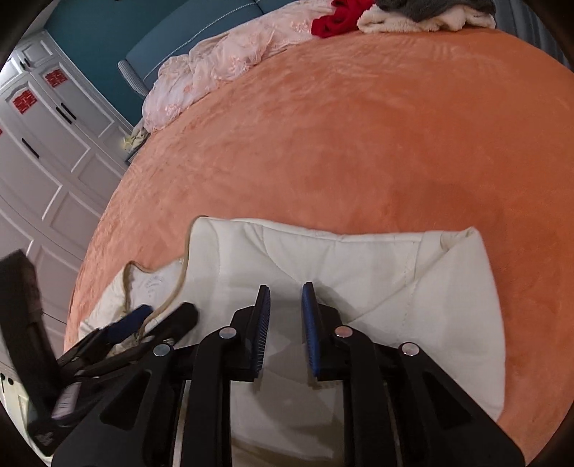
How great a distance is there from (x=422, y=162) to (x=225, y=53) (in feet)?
3.219

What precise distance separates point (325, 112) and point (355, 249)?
19.8 centimetres

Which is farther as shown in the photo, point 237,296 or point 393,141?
point 393,141

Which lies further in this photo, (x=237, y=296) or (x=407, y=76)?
(x=407, y=76)

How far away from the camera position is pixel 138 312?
16.8 cm

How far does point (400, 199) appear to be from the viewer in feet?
0.451

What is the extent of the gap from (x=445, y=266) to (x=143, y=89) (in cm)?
174.2

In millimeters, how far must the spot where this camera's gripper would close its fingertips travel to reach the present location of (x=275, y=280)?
12

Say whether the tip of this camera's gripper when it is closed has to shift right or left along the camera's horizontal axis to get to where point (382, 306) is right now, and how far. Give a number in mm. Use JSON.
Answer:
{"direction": "right", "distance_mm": 47}

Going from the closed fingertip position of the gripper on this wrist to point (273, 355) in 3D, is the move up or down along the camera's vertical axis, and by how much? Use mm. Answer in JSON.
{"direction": "down", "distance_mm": 32}

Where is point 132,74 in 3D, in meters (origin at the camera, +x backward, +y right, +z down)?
(-0.929, -1.057, -1.081)

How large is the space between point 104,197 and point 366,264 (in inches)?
66.41

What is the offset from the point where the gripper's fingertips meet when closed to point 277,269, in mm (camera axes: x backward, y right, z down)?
(-4, -7, -14)

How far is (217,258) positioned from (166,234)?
0.161 meters

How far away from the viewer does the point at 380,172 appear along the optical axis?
0.156 m

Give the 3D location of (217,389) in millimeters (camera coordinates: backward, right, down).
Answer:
(-49, -20, 44)

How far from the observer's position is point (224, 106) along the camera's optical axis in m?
0.491

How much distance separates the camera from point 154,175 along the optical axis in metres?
0.469

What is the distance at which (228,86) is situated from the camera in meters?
0.655

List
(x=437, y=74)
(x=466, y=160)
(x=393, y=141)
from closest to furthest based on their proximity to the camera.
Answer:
(x=466, y=160)
(x=393, y=141)
(x=437, y=74)

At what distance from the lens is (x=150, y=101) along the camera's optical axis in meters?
0.885

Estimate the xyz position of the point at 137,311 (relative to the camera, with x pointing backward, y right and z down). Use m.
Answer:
(-0.167, -0.145, 0.076)

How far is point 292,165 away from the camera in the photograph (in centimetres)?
21.1

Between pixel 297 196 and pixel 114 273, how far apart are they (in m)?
0.365

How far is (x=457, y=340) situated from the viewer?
0.070m

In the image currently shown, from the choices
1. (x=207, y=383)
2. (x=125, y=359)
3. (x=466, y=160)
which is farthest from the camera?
(x=466, y=160)

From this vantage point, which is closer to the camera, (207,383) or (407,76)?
(207,383)
